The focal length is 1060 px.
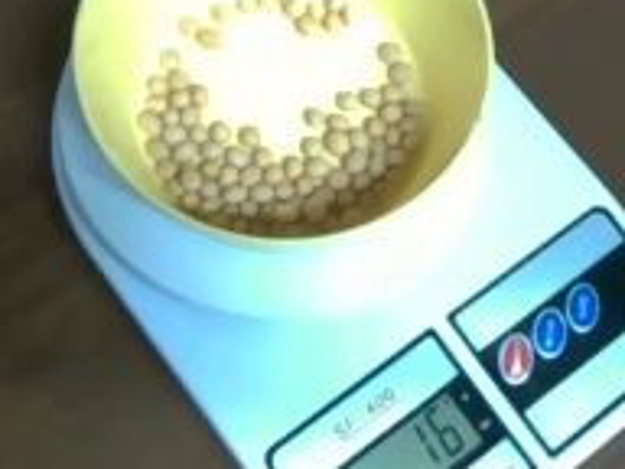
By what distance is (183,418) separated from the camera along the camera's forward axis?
0.345 m

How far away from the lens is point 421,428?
0.330 m

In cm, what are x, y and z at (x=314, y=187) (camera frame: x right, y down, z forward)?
(0.1, -1.5, 33.0)

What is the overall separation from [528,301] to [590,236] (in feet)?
0.106

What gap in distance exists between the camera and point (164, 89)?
34.0 centimetres

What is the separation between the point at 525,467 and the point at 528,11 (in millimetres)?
176

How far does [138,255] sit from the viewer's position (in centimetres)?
32.6

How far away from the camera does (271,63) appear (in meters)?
0.346

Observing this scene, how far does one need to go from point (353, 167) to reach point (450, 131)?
0.114ft

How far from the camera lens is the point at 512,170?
358 mm

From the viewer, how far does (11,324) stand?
0.353m

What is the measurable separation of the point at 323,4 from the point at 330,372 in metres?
0.120

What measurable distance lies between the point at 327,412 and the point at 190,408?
0.157 ft

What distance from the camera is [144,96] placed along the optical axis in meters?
0.337

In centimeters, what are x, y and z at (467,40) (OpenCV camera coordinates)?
(4.6, -5.7, 31.3)

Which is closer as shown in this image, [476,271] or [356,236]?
[356,236]

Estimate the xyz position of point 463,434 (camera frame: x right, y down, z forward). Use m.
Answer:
(0.048, 0.063, 0.332)

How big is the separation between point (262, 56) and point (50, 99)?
8.6cm

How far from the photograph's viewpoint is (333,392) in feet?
1.082

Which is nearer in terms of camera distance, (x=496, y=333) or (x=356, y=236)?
(x=356, y=236)
